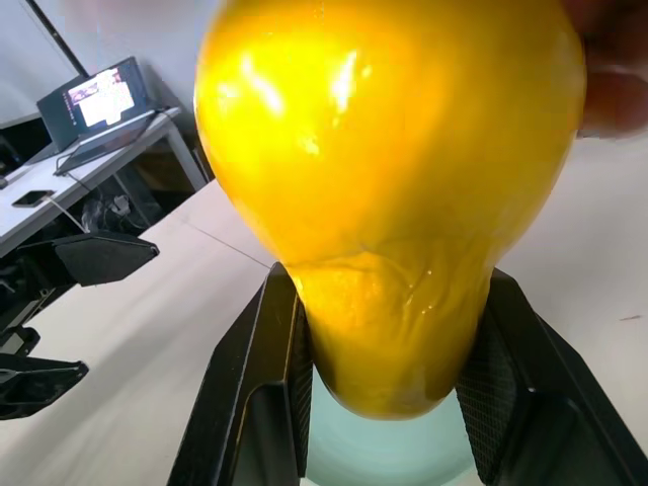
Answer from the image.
the surface at (498,417) range from camera:
0.06 meters
depth excess of the surface at (85,148) over the surface at (308,333):
1.12 meters
depth reading for the surface at (429,138):
0.06 meters
the surface at (490,251) range from camera:
0.06 meters
the surface at (356,397) depth from viewpoint:
0.07 meters
